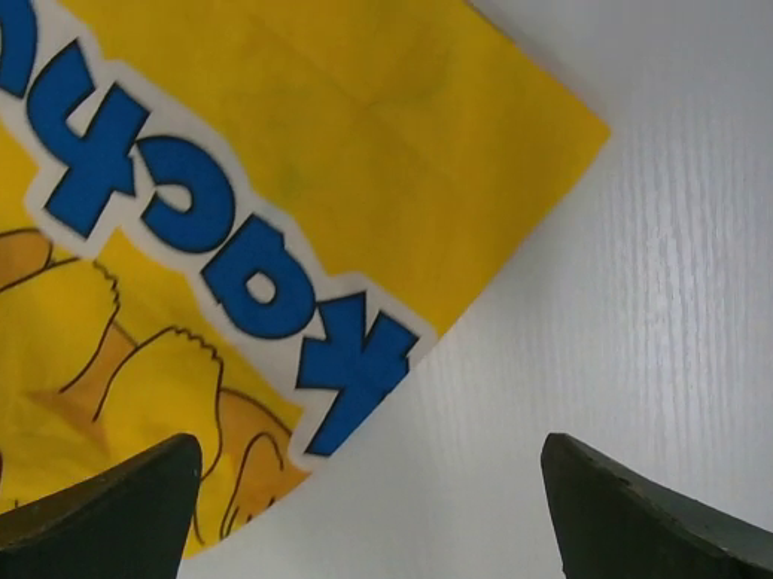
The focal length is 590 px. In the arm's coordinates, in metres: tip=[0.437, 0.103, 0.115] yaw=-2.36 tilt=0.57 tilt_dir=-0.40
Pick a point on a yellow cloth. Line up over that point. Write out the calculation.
Yellow cloth: at (343, 162)
Where the gripper would land: (421, 346)
Offset right in the picture ≈ -0.028 m
Offset up in the picture ≈ 0.067 m
Picture right, in the arm's axes = (cos(yaw), sin(yaw)) = (cos(-2.36), sin(-2.36)) = (-0.710, -0.704)
Picture up, in the arm's axes = (-sin(yaw), cos(yaw)) = (0.704, -0.710)
Move = offset right × picture right + offset up × picture up = -0.028 × (-0.710, -0.704) + 0.067 × (0.704, -0.710) = (0.067, -0.028) m
Goal = tip + move = (0.437, 0.103) + (0.067, -0.028) = (0.504, 0.075) m
Length of the move = √(0.067² + (-0.028)²) = 0.073 m
Already lined up (within 0.02 m)? 0.073 ≥ 0.02, so no
